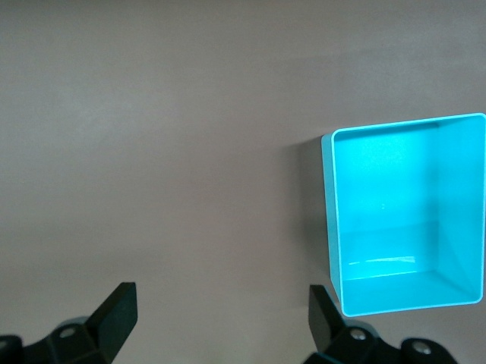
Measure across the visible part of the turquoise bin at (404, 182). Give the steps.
Physical span ≈ 33.4 cm
Edge pixels: (403, 122), (415, 307)
Apparent span = √((415 - 403)² + (307 - 122)²) = 185 px
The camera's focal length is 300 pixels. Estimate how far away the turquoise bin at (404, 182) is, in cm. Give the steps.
Distance = focal length × physical span / apparent span = 300 × 33.4 / 185 = 54.2 cm
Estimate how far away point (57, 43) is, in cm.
51.7
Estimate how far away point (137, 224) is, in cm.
57.7
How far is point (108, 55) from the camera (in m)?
0.521
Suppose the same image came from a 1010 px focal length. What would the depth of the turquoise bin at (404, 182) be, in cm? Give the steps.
Distance = focal length × physical span / apparent span = 1010 × 33.4 / 185 = 182.3 cm
